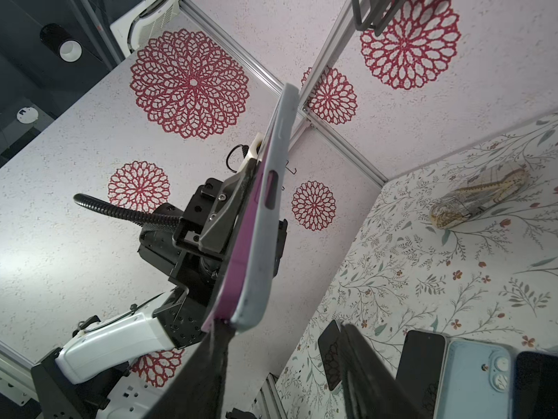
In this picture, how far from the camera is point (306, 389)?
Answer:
53.0 centimeters.
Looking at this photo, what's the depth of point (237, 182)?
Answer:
20.2 centimeters.
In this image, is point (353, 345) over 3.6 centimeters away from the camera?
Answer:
Yes.
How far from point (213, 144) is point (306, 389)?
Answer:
69.4 centimeters.
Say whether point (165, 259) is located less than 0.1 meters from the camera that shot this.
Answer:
No.
